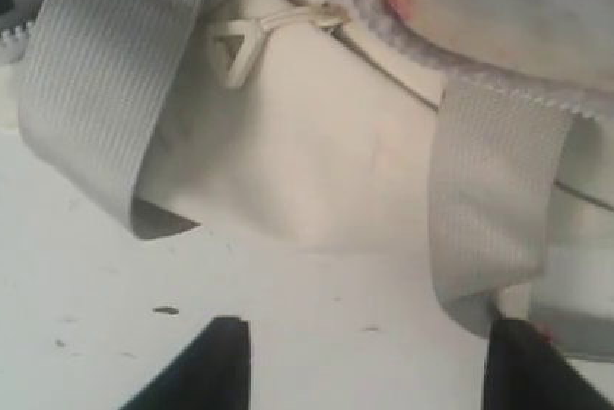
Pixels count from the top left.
Input: To grab the grey webbing strap at pixel [118, 16], do I steer left or right? Use a full sentence.
Output: In this image, the grey webbing strap at pixel [118, 16] sits on the gripper's left.
Input: Is the gap between the fingertips and the bag at pixel [403, 99] smaller than 18 centimeters?
Output: yes
Input: Let me know the depth of the grey webbing strap at pixel [118, 16]. Use a full sentence.
Output: Along the camera's viewing axis, the grey webbing strap at pixel [118, 16] is 20.1 centimeters out.
